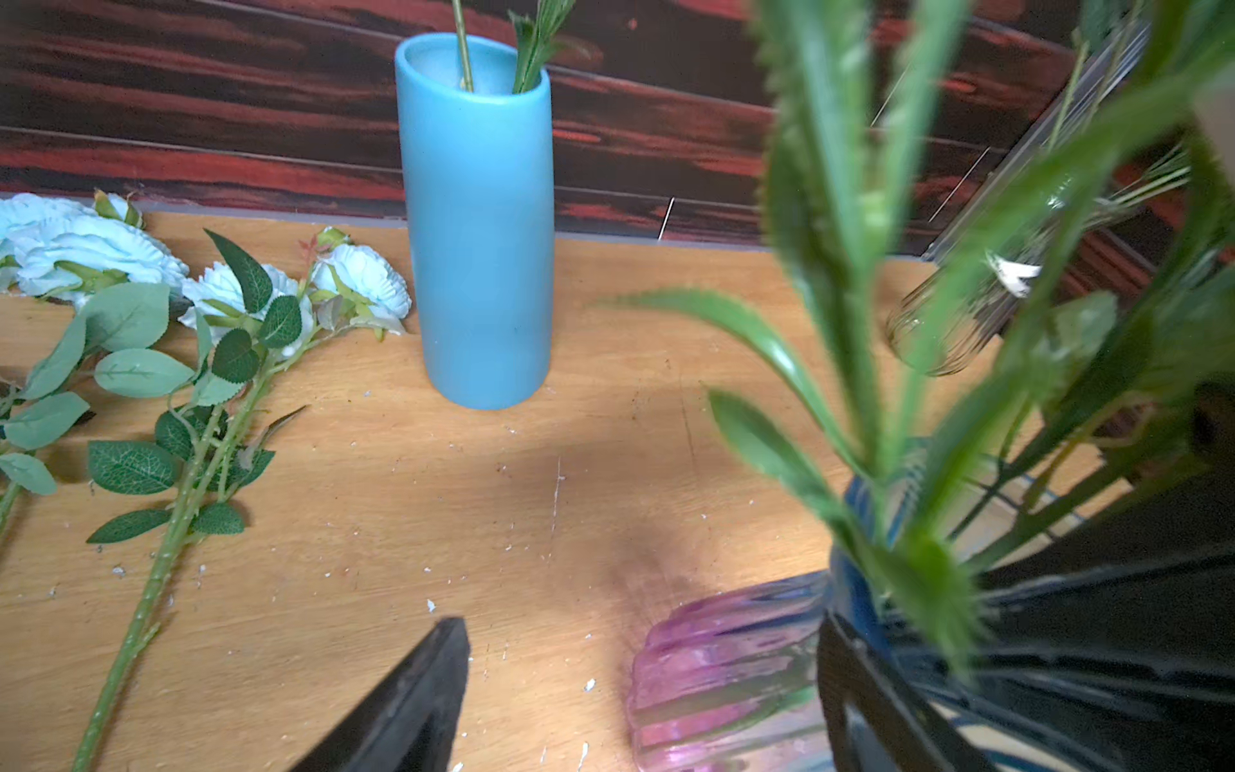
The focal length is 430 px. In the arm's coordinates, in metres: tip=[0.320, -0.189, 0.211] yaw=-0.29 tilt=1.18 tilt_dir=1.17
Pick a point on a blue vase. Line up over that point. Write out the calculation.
Blue vase: at (473, 140)
Going straight down, the gripper lands at: (540, 723)
Error right in the picture ≈ -0.079 m
Error up in the picture ≈ 0.196 m
Picture right, in the arm's axes = (cos(yaw), sin(yaw)) = (cos(-0.29), sin(-0.29)) = (0.958, -0.286)
Picture up, in the arm's axes = (-sin(yaw), cos(yaw)) = (0.286, 0.958)
Move = error right · picture right + error up · picture up = -0.079 · (0.958, -0.286) + 0.196 · (0.286, 0.958) = (-0.020, 0.210) m
Goal = tip + move = (0.320, -0.189) + (-0.020, 0.210) = (0.300, 0.021) m
Length of the move = √((-0.020)² + 0.210²) = 0.211 m
Lined up to begin with (within 0.02 m)? 0.211 ≥ 0.02, so no
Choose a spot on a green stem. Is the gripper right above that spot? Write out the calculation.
Green stem: at (465, 57)
Going straight down, the gripper lands at: (540, 723)
Error right in the picture ≈ -0.094 m
Error up in the picture ≈ 0.244 m
Picture right, in the arm's axes = (cos(yaw), sin(yaw)) = (cos(-0.29), sin(-0.29)) = (0.958, -0.286)
Picture up, in the arm's axes = (-sin(yaw), cos(yaw)) = (0.286, 0.958)
Move = error right · picture right + error up · picture up = -0.094 · (0.958, -0.286) + 0.244 · (0.286, 0.958) = (-0.020, 0.261) m
Goal = tip + move = (0.320, -0.189) + (-0.020, 0.261) = (0.300, 0.072) m
Length of the move = √((-0.020)² + 0.261²) = 0.262 m
Lined up (within 0.02 m)? 0.262 ≥ 0.02, so no
